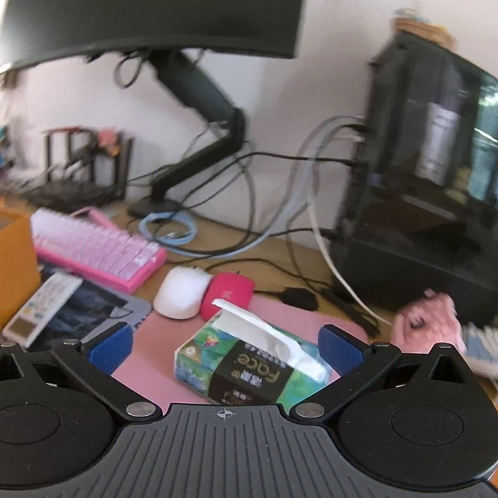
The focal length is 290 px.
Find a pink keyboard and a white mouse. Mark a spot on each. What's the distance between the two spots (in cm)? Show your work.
Pink keyboard: pixel (117, 260), depth ≈ 41.6 cm
White mouse: pixel (183, 289), depth ≈ 36.8 cm
Gap across the image ≈ 11.5 cm
Depth gap = 41.6 - 36.8 = 4.8 cm
Distance = √(gap across the image² + depth gap²) = √(11.5² + 4.8²) = 12.5 cm
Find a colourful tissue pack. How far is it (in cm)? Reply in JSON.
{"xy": [225, 369], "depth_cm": 23.7}
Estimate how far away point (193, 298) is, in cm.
36.7
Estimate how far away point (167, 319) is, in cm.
35.6
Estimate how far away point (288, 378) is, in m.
0.235
